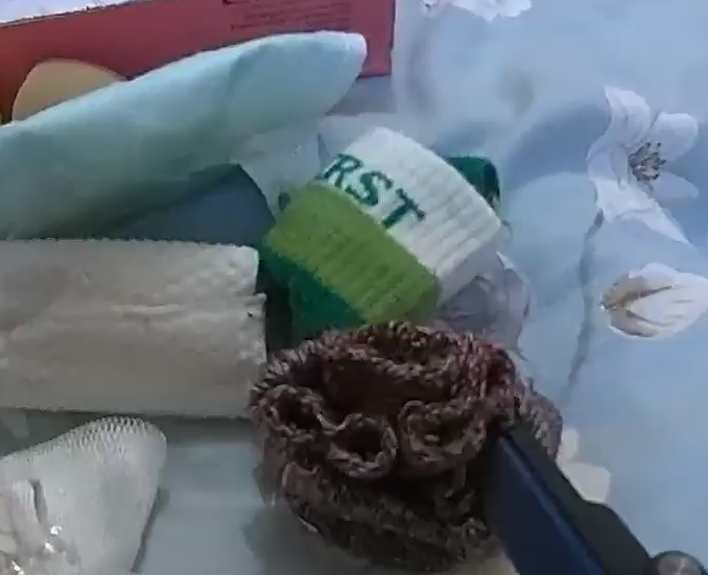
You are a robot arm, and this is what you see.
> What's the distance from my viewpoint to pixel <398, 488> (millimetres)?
About 117 mm.
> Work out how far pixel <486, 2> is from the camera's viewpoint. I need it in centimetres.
About 25.6 cm.
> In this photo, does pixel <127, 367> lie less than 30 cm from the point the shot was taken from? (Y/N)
Y.
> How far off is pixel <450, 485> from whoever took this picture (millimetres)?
About 115 mm.
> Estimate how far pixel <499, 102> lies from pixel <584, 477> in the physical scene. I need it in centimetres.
About 12.9 cm.
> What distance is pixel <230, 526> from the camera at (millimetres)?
About 148 mm.
